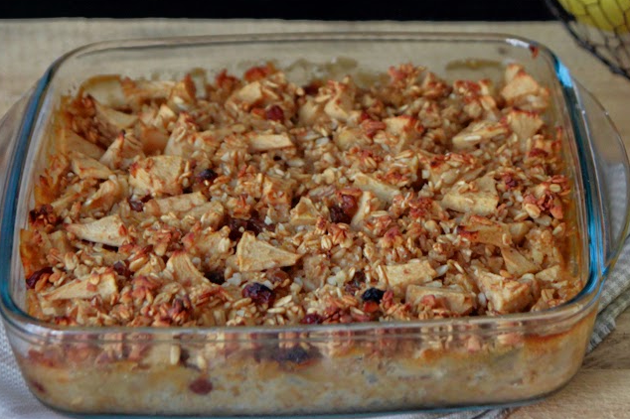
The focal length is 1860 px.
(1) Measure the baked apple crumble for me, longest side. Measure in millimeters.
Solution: 205
